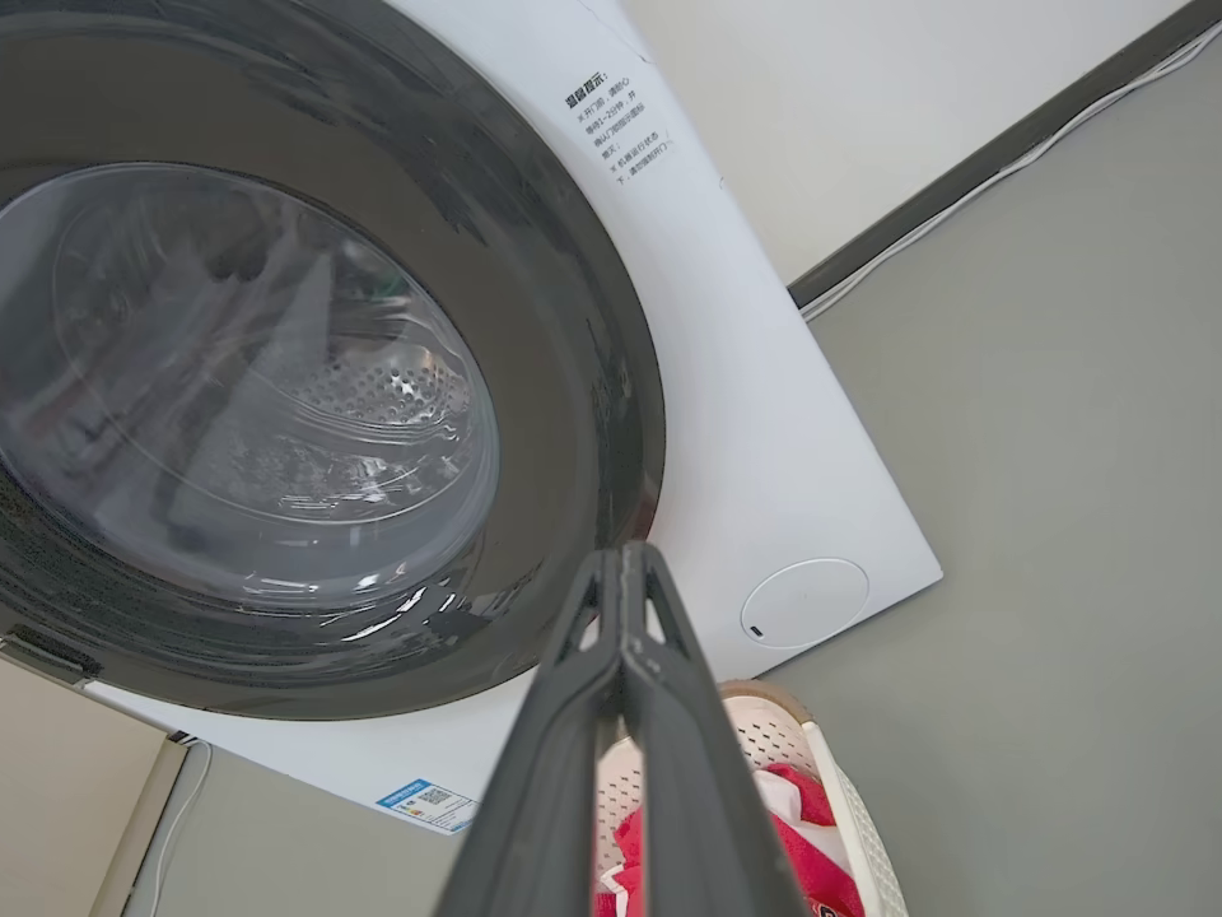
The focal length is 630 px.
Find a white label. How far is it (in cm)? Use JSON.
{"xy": [623, 129], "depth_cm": 31.5}
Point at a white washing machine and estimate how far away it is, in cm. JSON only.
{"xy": [301, 326], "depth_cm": 40.2}
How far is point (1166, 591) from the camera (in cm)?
45.9
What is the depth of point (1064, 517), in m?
0.55
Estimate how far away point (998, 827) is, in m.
0.44
